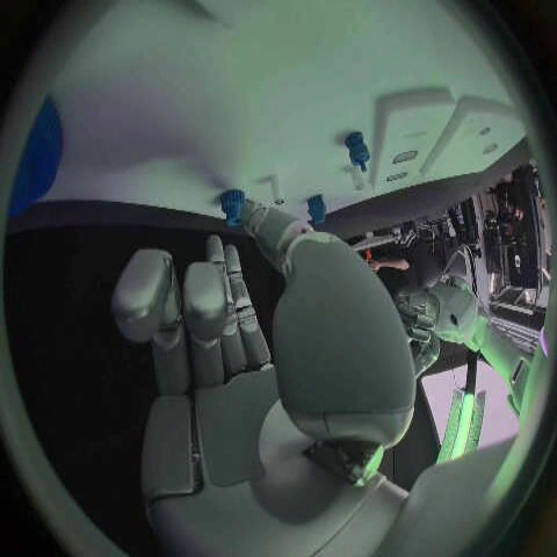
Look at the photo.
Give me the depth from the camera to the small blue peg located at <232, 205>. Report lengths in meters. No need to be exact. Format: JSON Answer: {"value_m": 0.12}
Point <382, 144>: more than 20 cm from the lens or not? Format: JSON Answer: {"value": false}
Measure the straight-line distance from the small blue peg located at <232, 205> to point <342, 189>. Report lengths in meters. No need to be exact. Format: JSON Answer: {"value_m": 0.13}
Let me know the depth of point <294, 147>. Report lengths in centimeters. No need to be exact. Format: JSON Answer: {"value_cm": 9}
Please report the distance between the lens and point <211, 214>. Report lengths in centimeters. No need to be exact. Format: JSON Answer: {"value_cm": 15}
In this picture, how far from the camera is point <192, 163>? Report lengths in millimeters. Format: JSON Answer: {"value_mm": 78}
